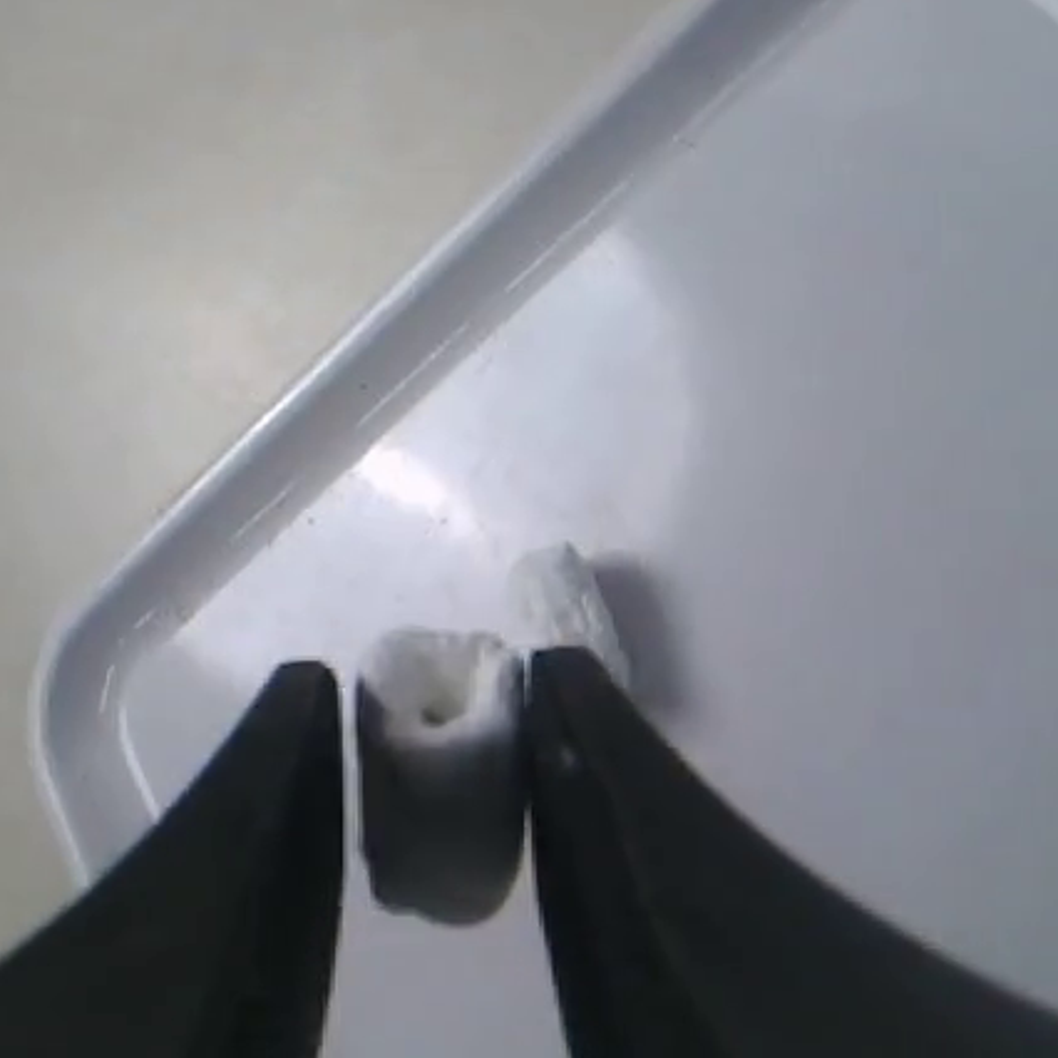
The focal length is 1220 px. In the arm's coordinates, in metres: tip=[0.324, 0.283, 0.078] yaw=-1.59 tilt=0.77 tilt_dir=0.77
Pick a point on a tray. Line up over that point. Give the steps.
Tray: at (922, 321)
Going straight down, the gripper lands at: (436, 759)
Error right in the image ≈ 0.029 m
Error up in the image ≈ 0.060 m
Image right, in the arm's axes = (cos(yaw), sin(yaw)) = (cos(-1.59), sin(-1.59)) = (-0.019, -1.000)
Image up, in the arm's axes = (-sin(yaw), cos(yaw)) = (1.000, -0.019)
Move = error right × image right + error up × image up = 0.029 × (-0.019, -1.000) + 0.060 × (1.000, -0.019) = (0.059, -0.030) m
Target = tip + move = (0.324, 0.283) + (0.059, -0.030) = (0.383, 0.253) m
Length of the move = √(0.059² + (-0.030)²) = 0.066 m
Lined up before the move (within 0.02 m)? 0.066 ≥ 0.02, so no
